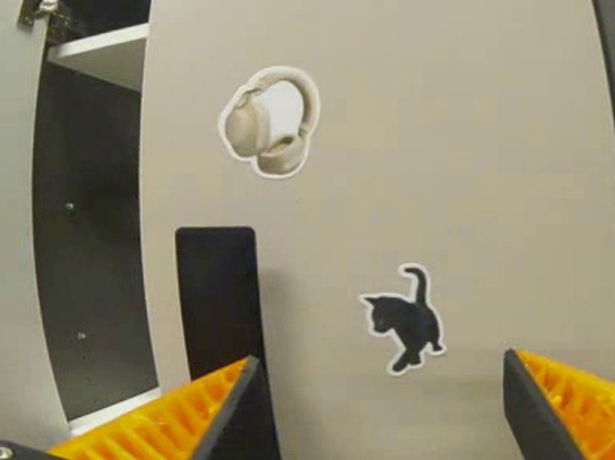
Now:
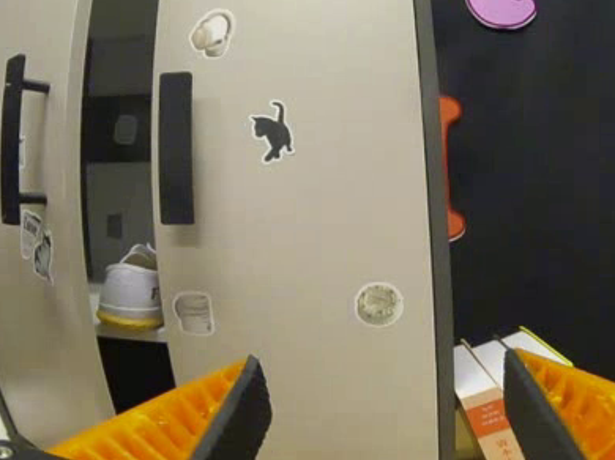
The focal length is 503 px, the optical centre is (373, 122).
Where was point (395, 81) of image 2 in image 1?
[596, 204]
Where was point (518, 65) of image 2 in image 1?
out of view
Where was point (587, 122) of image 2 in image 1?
out of view
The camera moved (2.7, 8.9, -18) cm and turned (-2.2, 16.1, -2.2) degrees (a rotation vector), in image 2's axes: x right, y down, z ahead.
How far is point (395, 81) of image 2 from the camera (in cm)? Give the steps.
Same point in image 1: (596, 204)
Lens distortion: too large to triangulate
Depth ≈ 46.7 cm
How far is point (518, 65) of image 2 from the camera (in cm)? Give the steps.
Same point in image 1: out of view, so can't triangulate
Depth ≈ 98.5 cm
